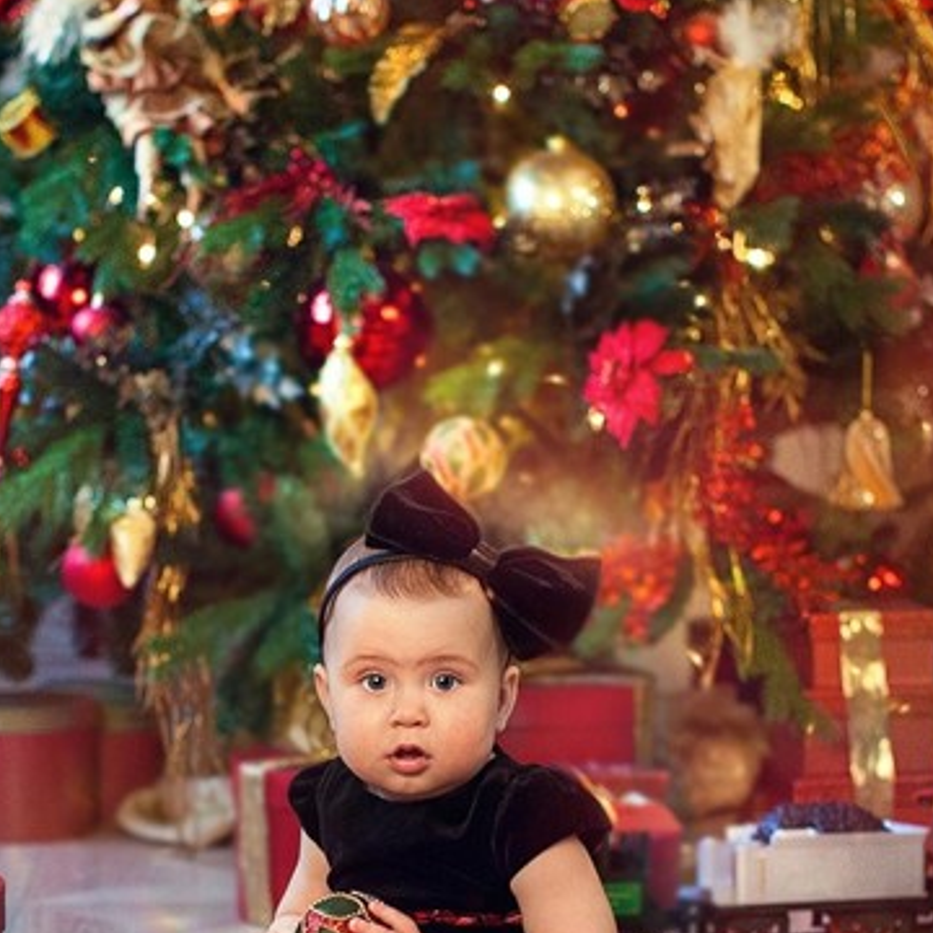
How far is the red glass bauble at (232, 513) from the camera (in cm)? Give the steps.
Opposite edges: (221, 490), (248, 546)
Actual size ~ 7.9 cm
Apparent size = sqrt((248 - 221)**2 + (546 - 490)**2) = 62 px
Focal length ~ 2190 px
Depth = focal length * actual size / apparent size = 2190 * 7.9 / 62 = 279.0 cm
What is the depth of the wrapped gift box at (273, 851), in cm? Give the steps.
Opposite edges: (264, 757), (264, 924)
Actual size ~ 18.5 cm
Apparent size = 924 - 757 = 167 px
Depth = focal length * actual size / apparent size = 2190 * 18.5 / 167 = 242.6 cm
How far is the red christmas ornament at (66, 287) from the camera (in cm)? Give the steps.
Opposite edges: (61, 260), (61, 323)
Actual size ~ 7.7 cm
Apparent size = 323 - 260 = 63 px
Depth = focal length * actual size / apparent size = 2190 * 7.7 / 63 = 267.7 cm
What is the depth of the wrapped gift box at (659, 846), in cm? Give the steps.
Opposite edges: (619, 795), (674, 906)
Actual size ~ 13.3 cm
Apparent size = sqrt((674 - 619)**2 + (906 - 795)**2) = 124 px
Depth = focal length * actual size / apparent size = 2190 * 13.3 / 124 = 234.9 cm
